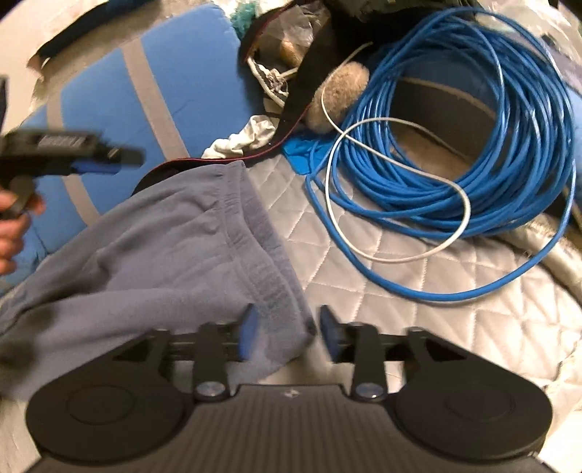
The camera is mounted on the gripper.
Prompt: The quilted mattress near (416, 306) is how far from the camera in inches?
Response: ~7.2 in

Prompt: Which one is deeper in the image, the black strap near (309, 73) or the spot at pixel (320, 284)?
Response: The black strap near (309, 73)

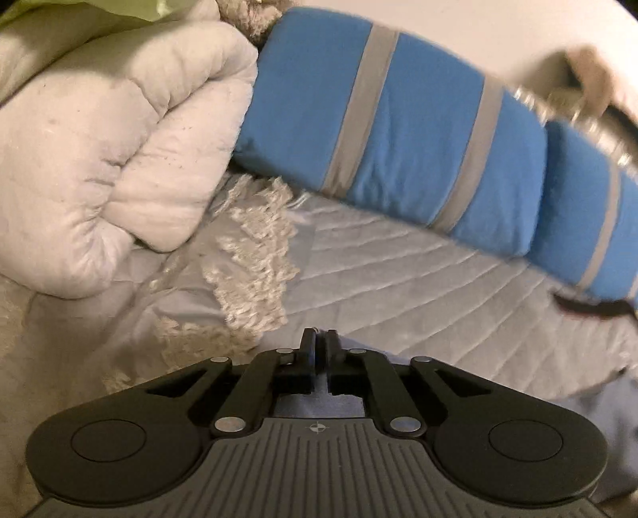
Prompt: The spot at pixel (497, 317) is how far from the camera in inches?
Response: ~14.6 in

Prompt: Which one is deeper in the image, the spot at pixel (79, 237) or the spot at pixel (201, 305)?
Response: The spot at pixel (201, 305)

